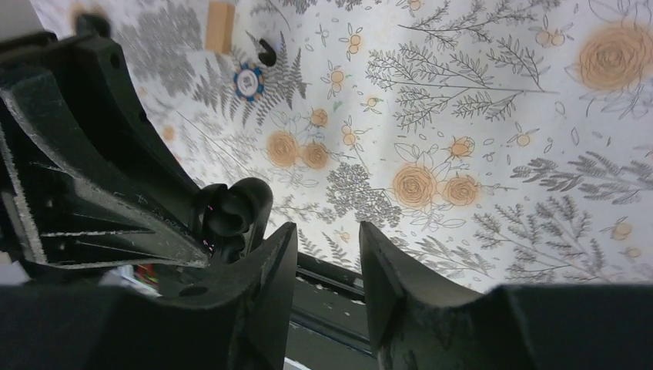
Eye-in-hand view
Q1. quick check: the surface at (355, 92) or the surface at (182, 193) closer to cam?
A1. The surface at (182, 193).

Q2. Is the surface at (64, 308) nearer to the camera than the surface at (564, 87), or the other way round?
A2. The surface at (64, 308).

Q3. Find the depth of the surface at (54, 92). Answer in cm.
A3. 13.5 cm.

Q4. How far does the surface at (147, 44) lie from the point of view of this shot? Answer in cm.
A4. 41.5 cm.

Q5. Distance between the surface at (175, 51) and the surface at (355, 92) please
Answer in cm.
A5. 23.7 cm.

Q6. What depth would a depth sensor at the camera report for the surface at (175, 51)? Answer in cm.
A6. 39.8 cm.

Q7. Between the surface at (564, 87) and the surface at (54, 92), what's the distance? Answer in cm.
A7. 31.4 cm.

